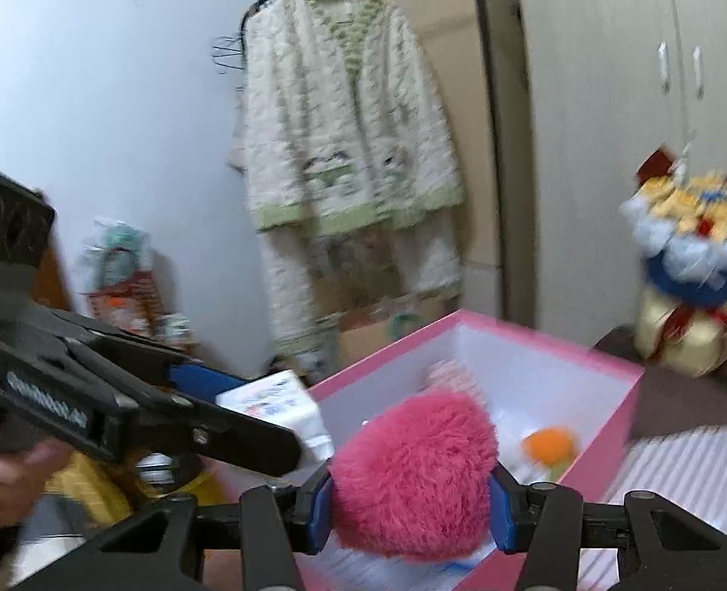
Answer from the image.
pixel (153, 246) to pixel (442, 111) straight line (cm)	98.8
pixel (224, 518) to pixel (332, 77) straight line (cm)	105.0
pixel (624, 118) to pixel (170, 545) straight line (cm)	100.5
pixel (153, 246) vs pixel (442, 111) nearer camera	pixel (442, 111)
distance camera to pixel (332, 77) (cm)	96.9
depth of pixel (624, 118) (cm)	77.7
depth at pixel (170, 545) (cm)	6.5
